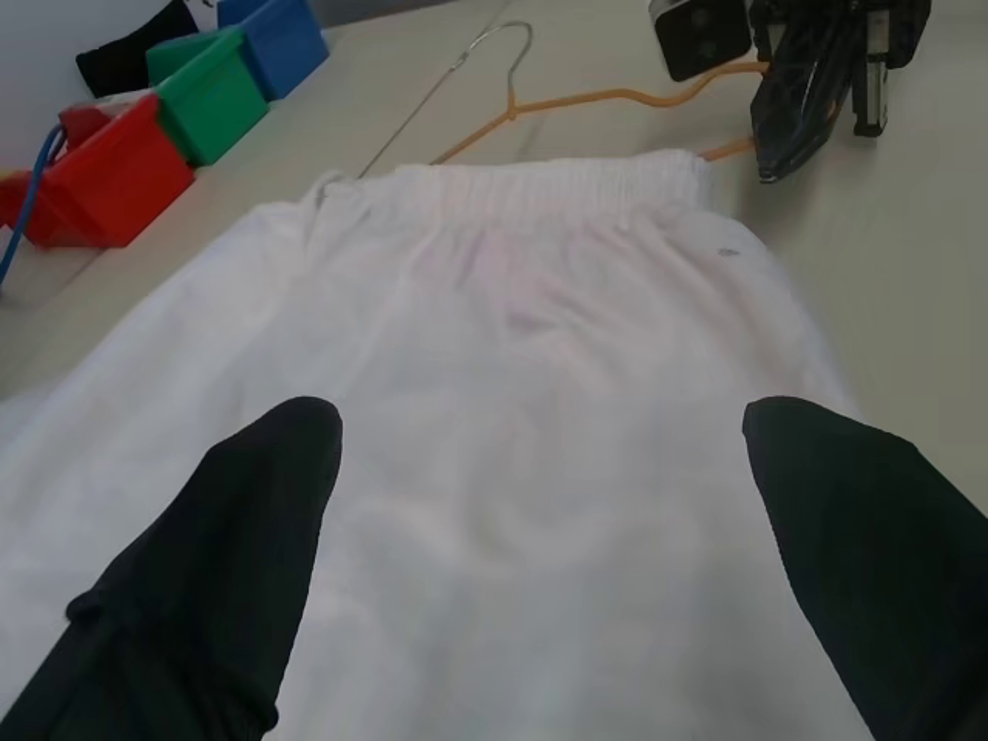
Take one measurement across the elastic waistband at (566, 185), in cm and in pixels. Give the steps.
Actual size: about 19.5 cm
Opposite edges: (376, 198), (710, 177)
Size in the image = sqrt((710 - 376)^2 + (198 - 177)^2) = 335 px
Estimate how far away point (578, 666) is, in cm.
16.7
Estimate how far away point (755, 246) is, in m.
0.250
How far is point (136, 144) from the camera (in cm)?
55.1
